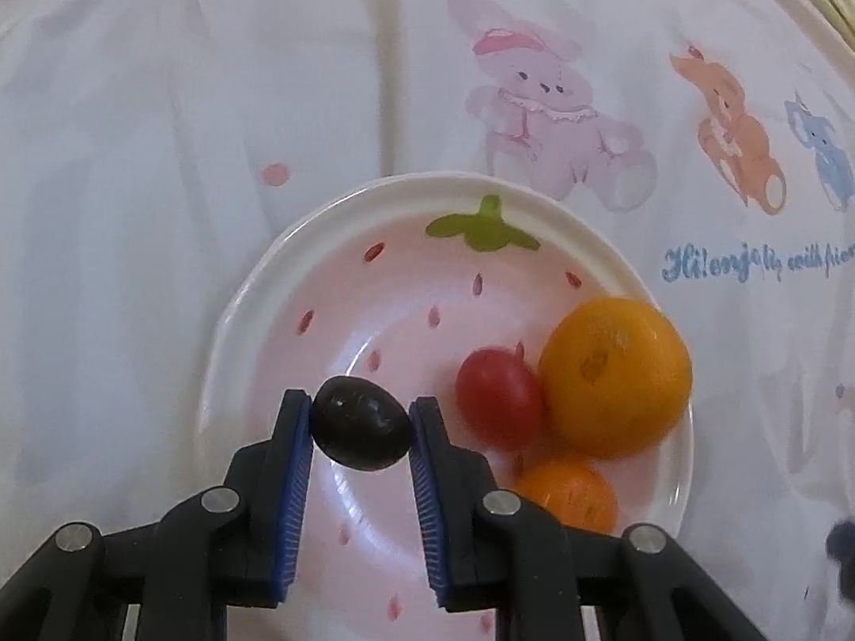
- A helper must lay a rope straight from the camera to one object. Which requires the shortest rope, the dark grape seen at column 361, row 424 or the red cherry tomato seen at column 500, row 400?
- the dark grape
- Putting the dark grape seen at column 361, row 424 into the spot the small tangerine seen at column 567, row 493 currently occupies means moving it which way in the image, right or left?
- right
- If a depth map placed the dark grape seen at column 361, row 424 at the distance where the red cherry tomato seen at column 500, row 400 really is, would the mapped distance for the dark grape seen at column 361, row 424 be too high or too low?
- too high
